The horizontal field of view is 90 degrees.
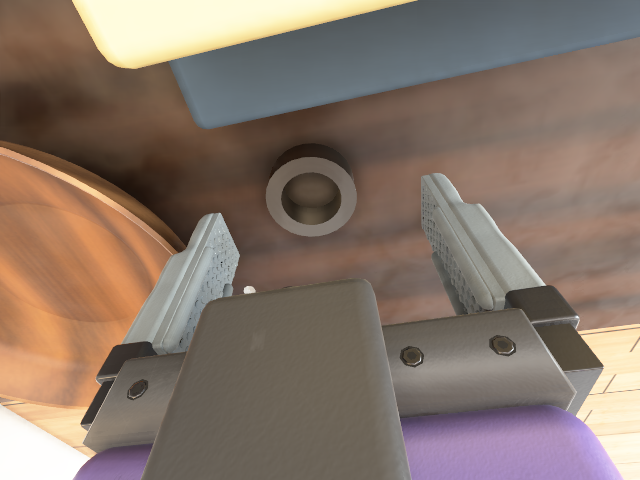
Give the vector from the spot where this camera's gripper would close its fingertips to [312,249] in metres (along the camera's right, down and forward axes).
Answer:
(-0.006, 0.017, 0.055)

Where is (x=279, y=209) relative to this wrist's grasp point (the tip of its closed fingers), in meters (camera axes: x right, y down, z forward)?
(-0.023, -0.006, 0.015)

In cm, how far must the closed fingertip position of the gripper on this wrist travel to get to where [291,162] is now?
3.1

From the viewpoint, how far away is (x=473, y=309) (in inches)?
4.02

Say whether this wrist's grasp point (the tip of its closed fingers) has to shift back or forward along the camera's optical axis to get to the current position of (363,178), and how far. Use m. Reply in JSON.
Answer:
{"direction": "forward", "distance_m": 0.024}

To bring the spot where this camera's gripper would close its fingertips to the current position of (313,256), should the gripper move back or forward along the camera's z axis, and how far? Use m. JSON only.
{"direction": "forward", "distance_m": 0.059}

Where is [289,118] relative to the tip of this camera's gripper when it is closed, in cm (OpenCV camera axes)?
(-1.7, -5.1, 0.4)

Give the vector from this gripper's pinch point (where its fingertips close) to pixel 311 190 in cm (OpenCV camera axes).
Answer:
(-0.6, -1.8, 2.8)

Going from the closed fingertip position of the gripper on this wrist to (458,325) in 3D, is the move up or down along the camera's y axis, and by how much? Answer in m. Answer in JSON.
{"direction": "down", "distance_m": 0.029}

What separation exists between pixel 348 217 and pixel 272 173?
4.7cm

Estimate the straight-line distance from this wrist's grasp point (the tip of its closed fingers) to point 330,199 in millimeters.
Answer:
35

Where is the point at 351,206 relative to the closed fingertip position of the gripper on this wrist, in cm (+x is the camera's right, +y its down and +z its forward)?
(1.5, -0.7, 1.4)

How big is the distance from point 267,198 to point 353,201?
4.5cm

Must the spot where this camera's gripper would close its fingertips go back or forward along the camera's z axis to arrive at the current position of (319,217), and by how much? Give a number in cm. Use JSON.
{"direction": "forward", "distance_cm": 2.6}

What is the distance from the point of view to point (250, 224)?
0.200 meters

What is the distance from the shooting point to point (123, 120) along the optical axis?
161 mm

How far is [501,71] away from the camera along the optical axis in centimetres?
15.0

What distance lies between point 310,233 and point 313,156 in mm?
46

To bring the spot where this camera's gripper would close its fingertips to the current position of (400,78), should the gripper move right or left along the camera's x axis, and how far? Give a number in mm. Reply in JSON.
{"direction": "right", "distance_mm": 28}

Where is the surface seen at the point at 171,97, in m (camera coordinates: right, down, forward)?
(-0.072, -0.069, 0.155)
